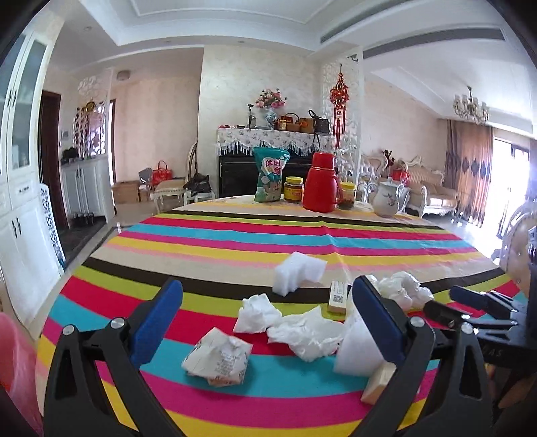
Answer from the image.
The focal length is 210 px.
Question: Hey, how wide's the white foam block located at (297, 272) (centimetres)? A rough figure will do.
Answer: roughly 7 centimetres

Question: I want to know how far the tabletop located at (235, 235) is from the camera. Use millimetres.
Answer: roughly 563 millimetres

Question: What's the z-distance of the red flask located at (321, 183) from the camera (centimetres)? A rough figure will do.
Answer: roughly 77 centimetres

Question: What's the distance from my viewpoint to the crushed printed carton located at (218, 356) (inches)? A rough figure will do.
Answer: roughly 7 inches

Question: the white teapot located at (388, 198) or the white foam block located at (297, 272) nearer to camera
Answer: the white foam block

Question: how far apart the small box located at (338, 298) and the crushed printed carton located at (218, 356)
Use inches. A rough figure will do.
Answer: roughly 9 inches

